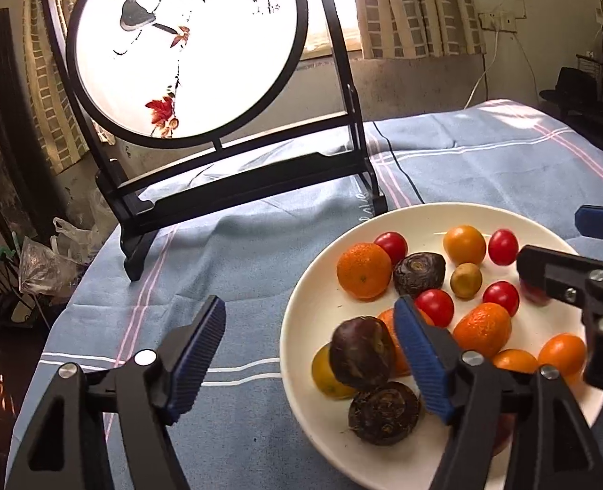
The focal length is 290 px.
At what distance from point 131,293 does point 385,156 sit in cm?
42.1

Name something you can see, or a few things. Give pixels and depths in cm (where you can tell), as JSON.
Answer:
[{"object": "black-framed round screen", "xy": [186, 26], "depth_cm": 23.5}, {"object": "white plate", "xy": [412, 469]}, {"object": "blurred dark chestnut", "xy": [362, 353], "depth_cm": 13.7}, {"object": "dark cord", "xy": [401, 169]}, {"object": "blue striped cloth", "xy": [478, 163], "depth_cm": 35.6}]

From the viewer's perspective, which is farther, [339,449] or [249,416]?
[249,416]

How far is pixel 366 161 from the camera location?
0.321 metres

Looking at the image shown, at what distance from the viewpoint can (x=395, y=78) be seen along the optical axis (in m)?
0.869

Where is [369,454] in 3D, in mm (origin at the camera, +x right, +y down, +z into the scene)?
(39, 124, 134)

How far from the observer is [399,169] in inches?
15.55

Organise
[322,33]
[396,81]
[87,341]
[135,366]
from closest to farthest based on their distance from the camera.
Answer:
[135,366] → [87,341] → [322,33] → [396,81]

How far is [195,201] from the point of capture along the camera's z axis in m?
0.372

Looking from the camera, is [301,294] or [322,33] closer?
[301,294]

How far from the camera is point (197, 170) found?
1.814ft

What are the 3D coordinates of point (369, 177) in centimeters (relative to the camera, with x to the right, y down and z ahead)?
(8.0, -7.8, 32.5)

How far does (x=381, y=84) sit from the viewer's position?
890 mm

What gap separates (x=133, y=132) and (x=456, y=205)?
37.4 centimetres

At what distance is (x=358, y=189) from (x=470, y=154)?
19.6cm

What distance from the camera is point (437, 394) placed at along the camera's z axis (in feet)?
0.226

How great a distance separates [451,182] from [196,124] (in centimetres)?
33.3

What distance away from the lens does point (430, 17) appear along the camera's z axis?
0.596m
